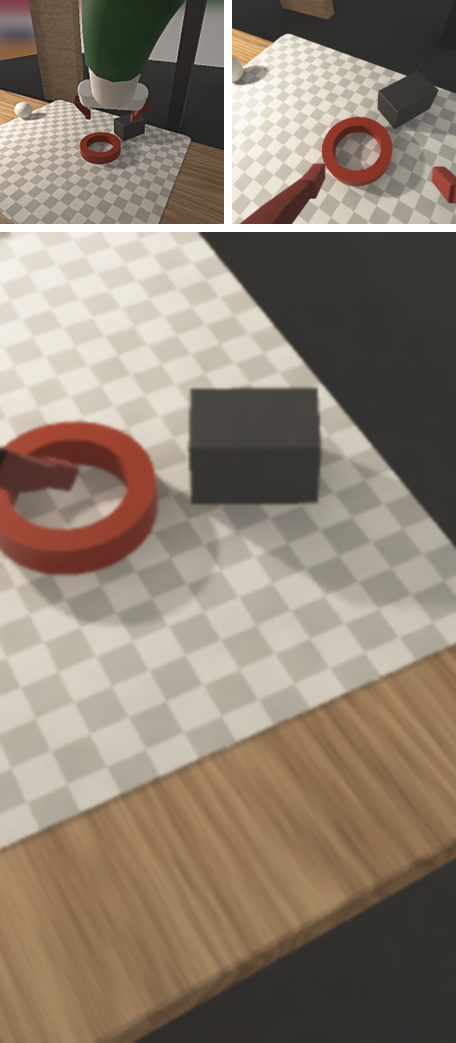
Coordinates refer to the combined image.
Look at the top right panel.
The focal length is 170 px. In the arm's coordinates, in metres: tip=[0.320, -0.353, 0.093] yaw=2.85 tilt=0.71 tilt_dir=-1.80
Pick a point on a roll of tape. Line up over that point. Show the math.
Roll of tape: pixel (349, 129)
Where the gripper would land if lowered vertically: (375, 198)
Offset right in the picture ≈ -0.042 m
Offset up in the picture ≈ 0.108 m
Picture right, in the arm's axes = (cos(yaw), sin(yaw)) = (cos(2.85), sin(2.85)) = (-0.958, 0.287)
Picture up, in the arm's axes = (-sin(yaw), cos(yaw)) = (-0.287, -0.958)
Move = offset right × picture right + offset up × picture up = -0.042 × (-0.958, 0.287) + 0.108 × (-0.287, -0.958) = (0.009, -0.116) m
Goal = tip + move = (0.320, -0.353) + (0.009, -0.116) = (0.329, -0.469) m
Distance to move = √(0.009² + (-0.116)²) = 0.116 m
Lined up before moving (within 0.02 m)? 0.116 ≥ 0.02, so no
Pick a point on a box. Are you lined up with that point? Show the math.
Box: pixel (405, 99)
Where the gripper would land if lowered vertically: (375, 198)
Offset right in the picture ≈ 0.050 m
Offset up in the picture ≈ 0.141 m
Picture right, in the arm's axes = (cos(yaw), sin(yaw)) = (cos(2.85), sin(2.85)) = (-0.958, 0.287)
Picture up, in the arm's axes = (-sin(yaw), cos(yaw)) = (-0.287, -0.958)
Move = offset right × picture right + offset up × picture up = 0.050 × (-0.958, 0.287) + 0.141 × (-0.287, -0.958) = (-0.088, -0.121) m
Goal = tip + move = (0.320, -0.353) + (-0.088, -0.121) = (0.232, -0.474) m
Distance to move = √((-0.088)² + (-0.121)²) = 0.150 m
Lined up (within 0.02 m)? 0.150 ≥ 0.02, so no
